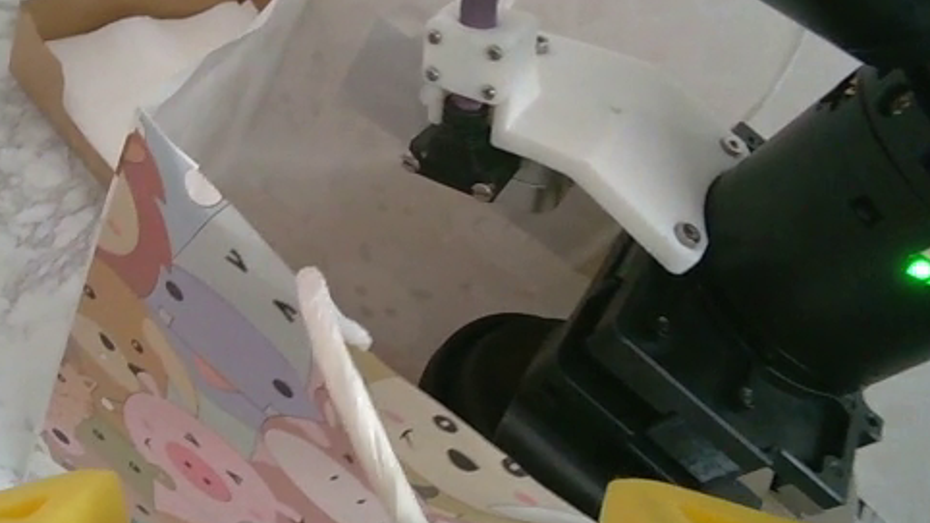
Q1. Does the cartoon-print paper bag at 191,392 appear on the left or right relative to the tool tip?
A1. left

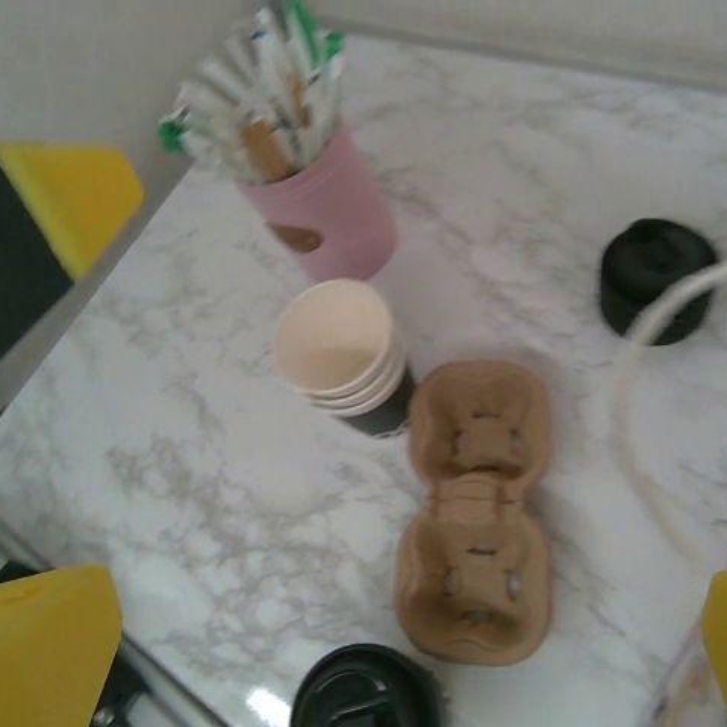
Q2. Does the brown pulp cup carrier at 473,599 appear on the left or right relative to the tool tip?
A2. right

